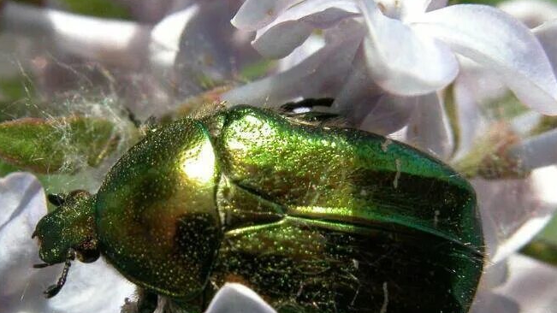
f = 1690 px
> How far is the pale purple flower located at x=387, y=39 from me, looking through this camera? Reply in plain English.
2.6 in from the camera.
